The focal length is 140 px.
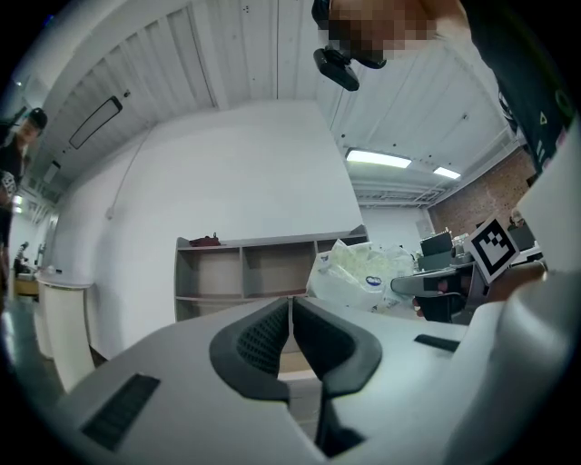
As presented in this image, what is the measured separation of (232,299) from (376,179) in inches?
140.00

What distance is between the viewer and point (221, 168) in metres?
0.852

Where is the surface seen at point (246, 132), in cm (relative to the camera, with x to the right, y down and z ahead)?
(-38.3, -86.4, 100.3)

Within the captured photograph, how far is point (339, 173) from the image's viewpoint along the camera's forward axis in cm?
92.8

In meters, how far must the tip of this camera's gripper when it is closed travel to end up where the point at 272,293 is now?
0.565

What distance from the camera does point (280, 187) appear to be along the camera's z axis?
0.835m

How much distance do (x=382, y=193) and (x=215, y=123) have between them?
3970mm

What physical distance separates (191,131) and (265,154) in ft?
3.016

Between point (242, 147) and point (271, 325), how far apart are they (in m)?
1.169

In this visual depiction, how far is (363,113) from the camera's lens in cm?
139.5

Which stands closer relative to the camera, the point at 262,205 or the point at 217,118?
the point at 262,205

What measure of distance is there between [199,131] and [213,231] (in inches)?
43.49

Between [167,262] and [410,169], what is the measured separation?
13.975ft

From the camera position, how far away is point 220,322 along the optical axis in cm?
6.2

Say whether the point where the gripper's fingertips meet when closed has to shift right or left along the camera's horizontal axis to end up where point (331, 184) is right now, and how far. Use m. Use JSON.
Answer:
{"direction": "right", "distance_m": 0.271}

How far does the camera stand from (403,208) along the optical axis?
392.7 cm

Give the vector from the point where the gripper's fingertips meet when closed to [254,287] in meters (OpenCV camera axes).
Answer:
(-0.187, 0.223, 0.528)

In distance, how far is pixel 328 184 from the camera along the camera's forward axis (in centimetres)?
87.9

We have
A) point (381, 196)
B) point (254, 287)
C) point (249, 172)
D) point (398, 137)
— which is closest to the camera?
point (254, 287)

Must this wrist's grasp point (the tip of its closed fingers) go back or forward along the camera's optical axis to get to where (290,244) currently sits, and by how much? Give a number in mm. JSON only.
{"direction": "forward", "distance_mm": 498}

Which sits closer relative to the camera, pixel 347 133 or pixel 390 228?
pixel 347 133

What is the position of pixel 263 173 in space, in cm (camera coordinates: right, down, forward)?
(-18.0, -38.4, 86.0)

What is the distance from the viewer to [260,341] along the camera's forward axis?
6.8cm

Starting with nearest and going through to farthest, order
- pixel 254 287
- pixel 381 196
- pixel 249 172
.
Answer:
pixel 254 287 < pixel 249 172 < pixel 381 196

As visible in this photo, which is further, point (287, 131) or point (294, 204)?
point (287, 131)

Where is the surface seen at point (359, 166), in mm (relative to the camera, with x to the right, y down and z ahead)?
(1386, -1307, 2426)

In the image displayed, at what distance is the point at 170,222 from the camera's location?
2.304 feet
